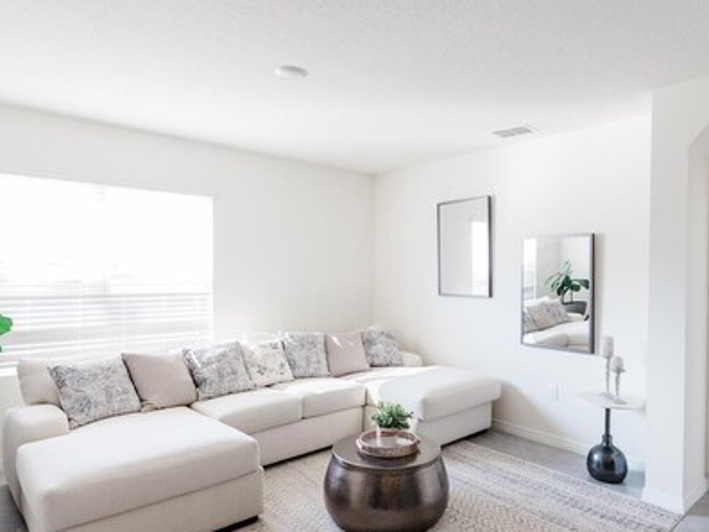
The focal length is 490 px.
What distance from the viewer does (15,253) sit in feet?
12.3

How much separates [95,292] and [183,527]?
2208 millimetres

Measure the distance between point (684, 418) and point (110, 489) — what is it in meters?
3.09

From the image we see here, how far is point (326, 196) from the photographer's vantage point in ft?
17.6

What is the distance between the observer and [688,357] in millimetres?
2708

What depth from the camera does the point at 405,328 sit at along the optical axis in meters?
5.30

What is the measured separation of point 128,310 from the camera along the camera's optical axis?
4.19m

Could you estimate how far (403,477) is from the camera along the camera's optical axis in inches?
97.8

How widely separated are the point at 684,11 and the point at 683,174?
994 mm

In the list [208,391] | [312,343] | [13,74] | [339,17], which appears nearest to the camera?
[339,17]

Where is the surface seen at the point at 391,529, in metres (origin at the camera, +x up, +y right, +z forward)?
(-1.38, 0.20, 2.48)

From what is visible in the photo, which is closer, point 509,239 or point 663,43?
point 663,43

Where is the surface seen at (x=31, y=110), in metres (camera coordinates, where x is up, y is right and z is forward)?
(1.09, -2.28, 3.78)

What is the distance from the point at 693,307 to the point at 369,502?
7.32ft

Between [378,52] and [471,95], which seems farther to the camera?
[471,95]

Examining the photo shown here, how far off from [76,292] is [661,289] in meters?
4.14

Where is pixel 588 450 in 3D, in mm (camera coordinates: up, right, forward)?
(-1455, 1846, 3611)

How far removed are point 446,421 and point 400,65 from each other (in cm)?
268

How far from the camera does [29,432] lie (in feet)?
9.34

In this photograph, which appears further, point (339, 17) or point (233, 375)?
point (233, 375)

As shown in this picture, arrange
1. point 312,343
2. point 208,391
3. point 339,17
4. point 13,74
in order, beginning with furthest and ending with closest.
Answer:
1. point 312,343
2. point 208,391
3. point 13,74
4. point 339,17

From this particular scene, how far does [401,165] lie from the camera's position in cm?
526

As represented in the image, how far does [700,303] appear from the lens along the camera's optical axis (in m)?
2.86
